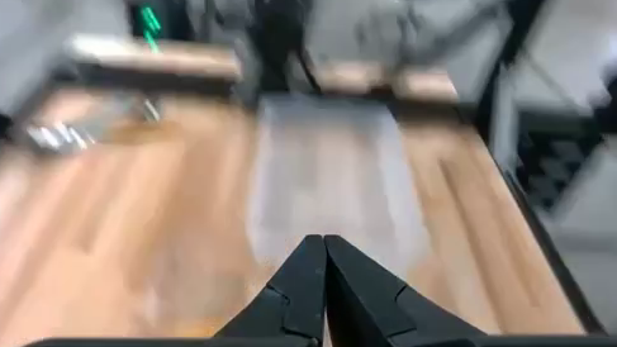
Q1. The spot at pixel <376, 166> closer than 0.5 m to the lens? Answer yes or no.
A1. No.

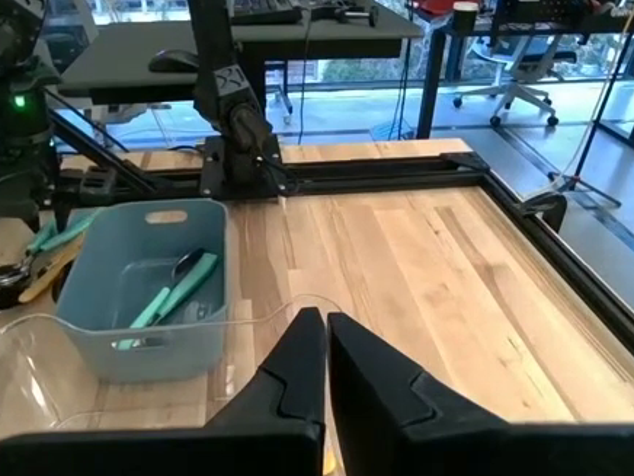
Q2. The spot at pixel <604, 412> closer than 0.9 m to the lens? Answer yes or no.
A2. Yes.

